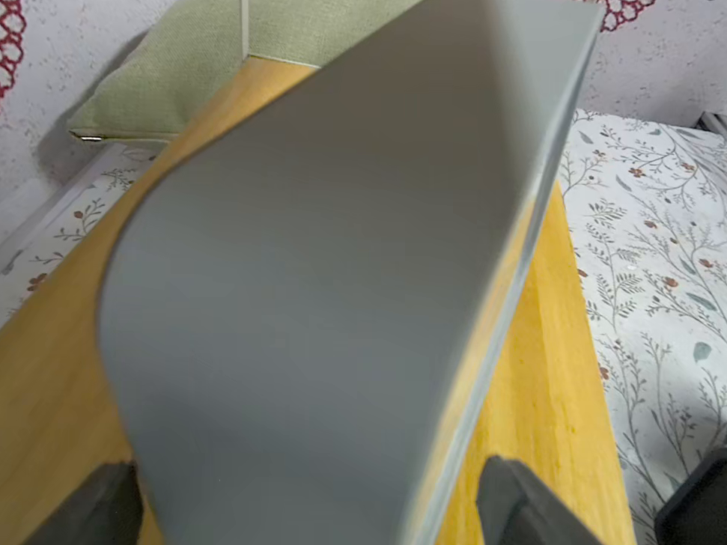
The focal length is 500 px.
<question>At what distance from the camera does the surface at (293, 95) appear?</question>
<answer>Roughly 9.4 centimetres</answer>
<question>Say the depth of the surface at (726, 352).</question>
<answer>Roughly 42.1 centimetres</answer>
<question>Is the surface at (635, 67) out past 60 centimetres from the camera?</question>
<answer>Yes</answer>
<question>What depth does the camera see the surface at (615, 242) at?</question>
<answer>Roughly 49.5 centimetres</answer>
